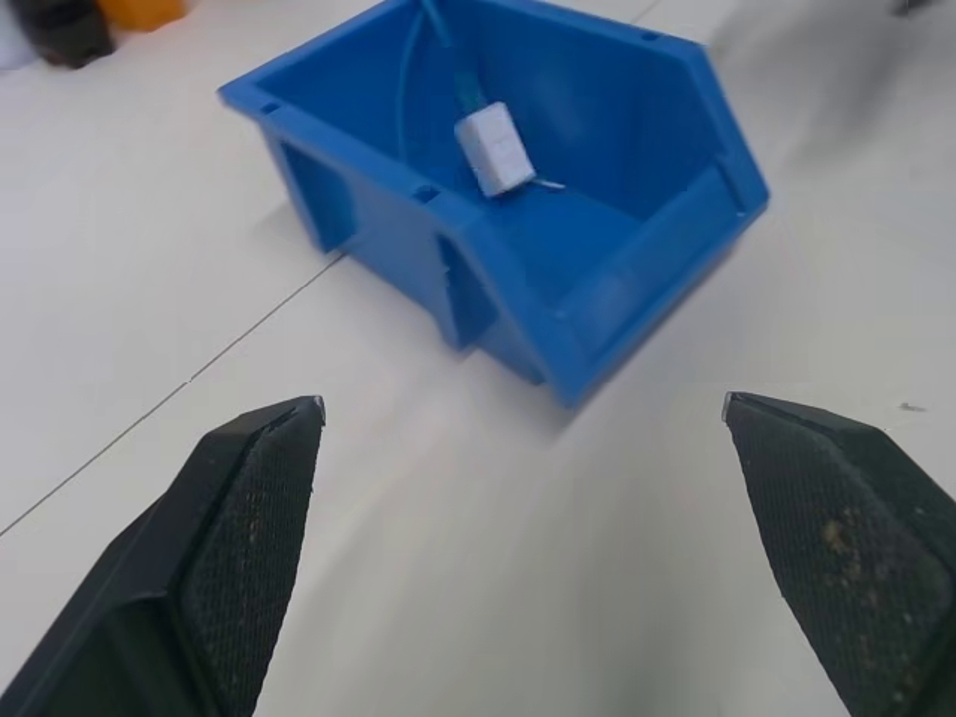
The breadth of the small white block at pixel (489,141) is about 2.5 centimeters.
Out of the small white block at pixel (489,141) and the bin at pixel (489,272), closest to the camera is the bin.
The estimated length of the small white block at pixel (489,141) is 3.7 centimeters.
